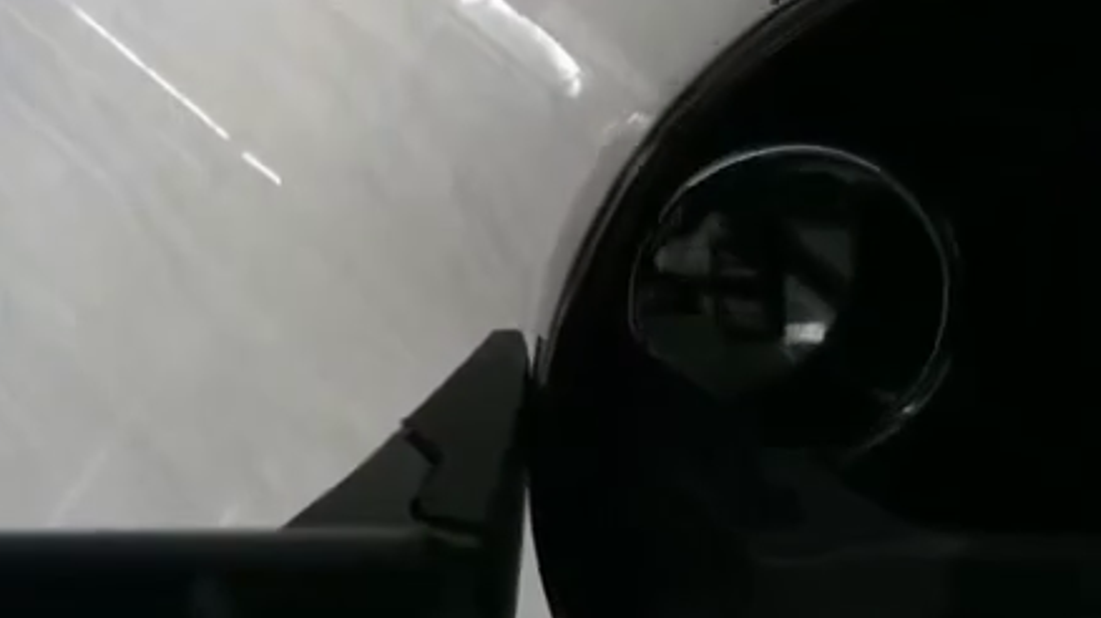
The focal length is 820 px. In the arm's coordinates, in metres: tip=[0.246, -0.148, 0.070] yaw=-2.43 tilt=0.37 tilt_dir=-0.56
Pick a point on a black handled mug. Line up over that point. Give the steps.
Black handled mug: pixel (931, 317)
Where the gripper would land: (559, 365)
Offset right in the image ≈ 0.066 m
Offset up in the image ≈ 0.003 m
Image right, in the arm's axes = (cos(yaw), sin(yaw)) = (cos(-2.43), sin(-2.43)) = (-0.757, -0.653)
Image up, in the arm's axes = (-sin(yaw), cos(yaw)) = (0.653, -0.757)
Move = offset right · image right + offset up · image up = 0.066 · (-0.757, -0.653) + 0.003 · (0.653, -0.757) = (-0.048, -0.045) m
Goal = tip + move = (0.246, -0.148) + (-0.048, -0.045) = (0.198, -0.193) m
Distance to move = √((-0.048)² + (-0.045)²) = 0.066 m
Lined up already (within 0.02 m)? 0.066 ≥ 0.02, so no
